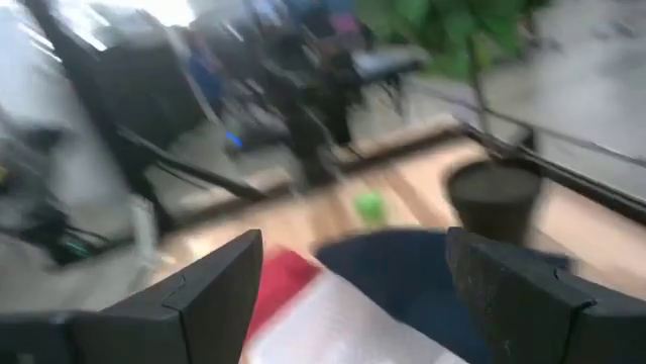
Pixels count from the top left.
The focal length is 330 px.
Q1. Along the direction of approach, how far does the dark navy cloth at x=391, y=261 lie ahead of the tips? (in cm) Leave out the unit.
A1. 19.0

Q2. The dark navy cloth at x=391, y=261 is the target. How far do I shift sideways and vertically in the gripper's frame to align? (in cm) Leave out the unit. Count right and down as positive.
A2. (5.8, 13.5)

